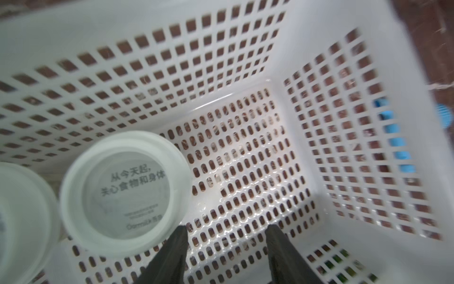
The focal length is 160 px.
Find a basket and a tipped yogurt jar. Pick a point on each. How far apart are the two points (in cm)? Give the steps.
Basket: pixel (290, 49), depth: about 15.9 cm
Tipped yogurt jar: pixel (125, 194), depth: about 9.7 cm
Offset in the image plane: about 17.1 cm
Depth offset = 15.9 - 9.7 = 6.2 cm
Total distance = sqrt(offset in the image plane^2 + depth offset^2) = sqrt(17.1^2 + 6.2^2) = 18.2 cm
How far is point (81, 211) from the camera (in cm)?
9.0
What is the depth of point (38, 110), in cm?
10.4
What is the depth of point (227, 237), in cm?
17.8
